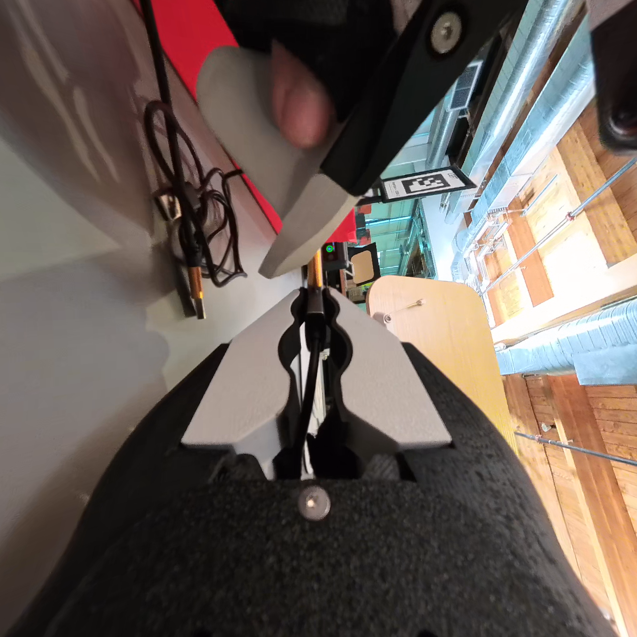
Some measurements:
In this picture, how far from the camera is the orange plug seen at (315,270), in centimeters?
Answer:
13.1
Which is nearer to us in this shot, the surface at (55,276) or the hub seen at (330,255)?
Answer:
surface at (55,276)
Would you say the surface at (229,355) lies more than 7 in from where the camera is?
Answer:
No
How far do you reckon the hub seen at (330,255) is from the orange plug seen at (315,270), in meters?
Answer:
0.421
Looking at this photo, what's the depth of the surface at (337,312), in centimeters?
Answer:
11.2
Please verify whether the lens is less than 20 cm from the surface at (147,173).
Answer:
Yes
